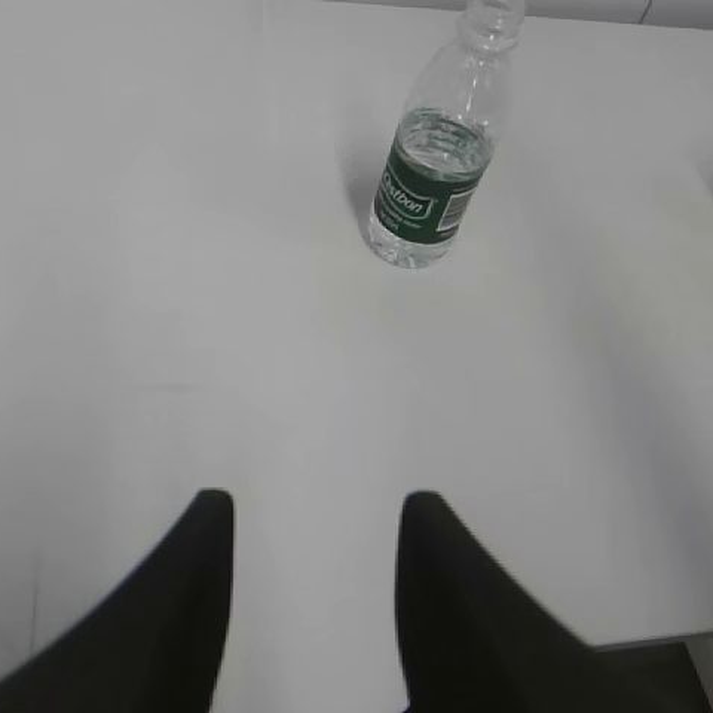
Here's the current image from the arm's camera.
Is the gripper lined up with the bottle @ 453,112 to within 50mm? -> nope
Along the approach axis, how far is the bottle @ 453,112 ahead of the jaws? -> around 314mm
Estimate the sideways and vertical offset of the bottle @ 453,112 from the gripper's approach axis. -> right by 73mm / up by 41mm
